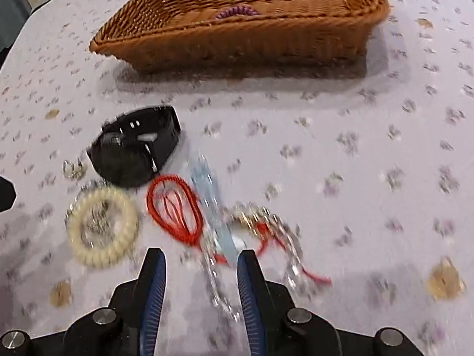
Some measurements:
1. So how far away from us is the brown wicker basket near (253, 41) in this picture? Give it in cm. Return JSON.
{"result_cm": 23.2}
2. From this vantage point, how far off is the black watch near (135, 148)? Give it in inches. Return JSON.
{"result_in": 8.0}
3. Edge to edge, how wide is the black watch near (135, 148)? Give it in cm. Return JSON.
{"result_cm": 7.1}
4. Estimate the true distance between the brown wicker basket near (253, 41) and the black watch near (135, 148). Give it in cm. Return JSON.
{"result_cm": 13.0}
